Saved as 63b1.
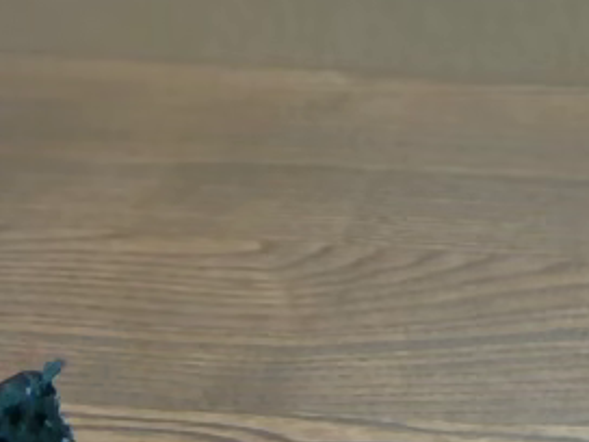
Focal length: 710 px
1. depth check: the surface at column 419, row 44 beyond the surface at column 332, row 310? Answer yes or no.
yes
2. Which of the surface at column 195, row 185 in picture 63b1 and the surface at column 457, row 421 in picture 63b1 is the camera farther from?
the surface at column 195, row 185 in picture 63b1
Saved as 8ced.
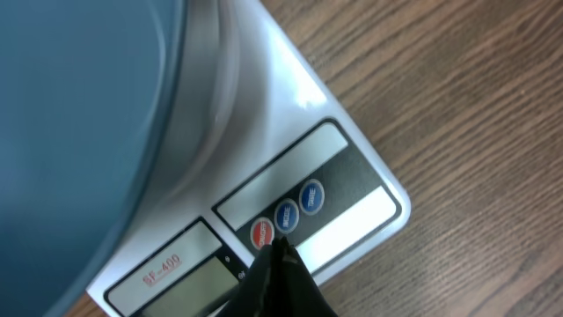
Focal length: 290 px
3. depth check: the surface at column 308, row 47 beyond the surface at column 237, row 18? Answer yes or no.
yes
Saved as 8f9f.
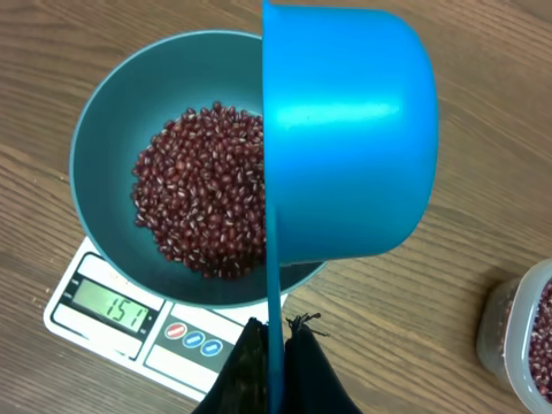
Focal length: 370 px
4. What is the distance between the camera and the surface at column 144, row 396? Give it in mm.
roughly 278 mm
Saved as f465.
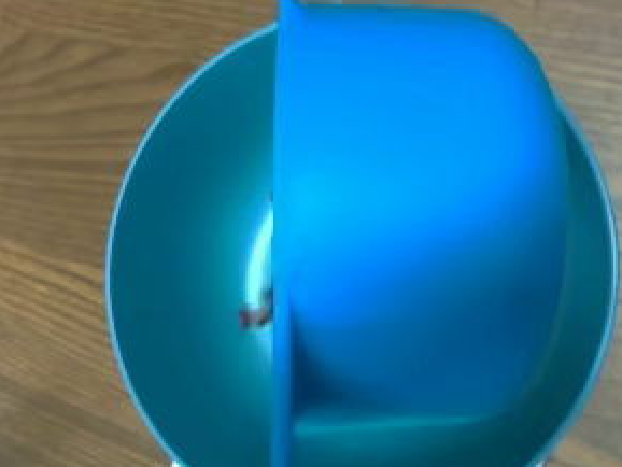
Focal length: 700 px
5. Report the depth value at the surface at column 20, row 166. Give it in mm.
roughly 400 mm
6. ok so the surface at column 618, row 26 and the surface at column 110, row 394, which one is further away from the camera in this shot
the surface at column 110, row 394
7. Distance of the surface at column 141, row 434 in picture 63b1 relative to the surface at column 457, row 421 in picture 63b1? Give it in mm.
roughly 131 mm
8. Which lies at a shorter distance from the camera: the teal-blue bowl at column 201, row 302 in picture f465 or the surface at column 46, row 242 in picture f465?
the teal-blue bowl at column 201, row 302 in picture f465
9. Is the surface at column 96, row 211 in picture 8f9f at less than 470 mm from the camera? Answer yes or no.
yes
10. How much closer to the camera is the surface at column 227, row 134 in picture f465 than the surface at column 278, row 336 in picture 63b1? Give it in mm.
79 mm
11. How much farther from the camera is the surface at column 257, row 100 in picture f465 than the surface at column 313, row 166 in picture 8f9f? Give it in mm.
172 mm
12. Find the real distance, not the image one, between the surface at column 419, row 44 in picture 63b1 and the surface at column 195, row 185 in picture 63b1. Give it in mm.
roughly 244 mm
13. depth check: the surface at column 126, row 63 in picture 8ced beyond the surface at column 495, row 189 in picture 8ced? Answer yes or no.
no
